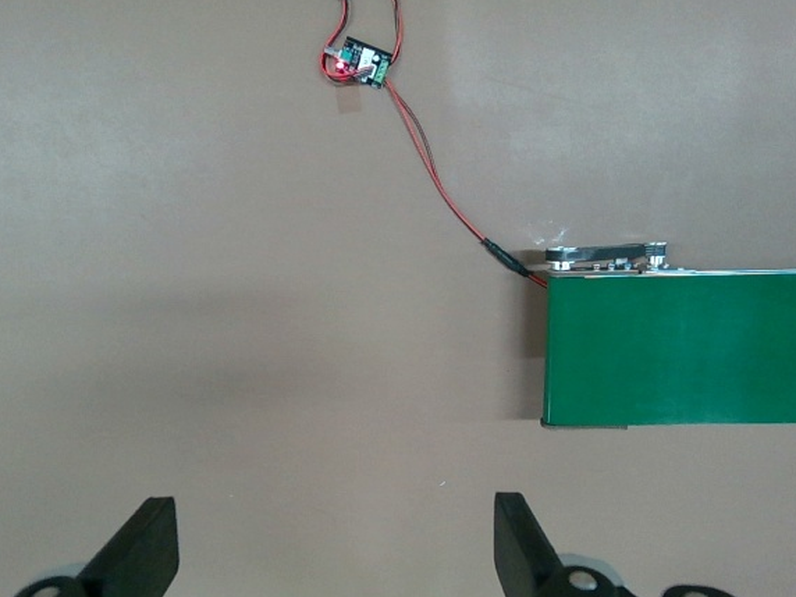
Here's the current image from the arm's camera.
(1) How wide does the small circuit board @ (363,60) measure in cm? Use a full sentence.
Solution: The width across the small circuit board @ (363,60) works out to 3.4 centimeters.
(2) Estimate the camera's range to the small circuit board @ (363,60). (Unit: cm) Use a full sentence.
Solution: The photo places the small circuit board @ (363,60) at a depth of 52.3 centimeters.
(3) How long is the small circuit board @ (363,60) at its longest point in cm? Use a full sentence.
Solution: The longest measurement of the small circuit board @ (363,60) is around 5.0 centimeters.
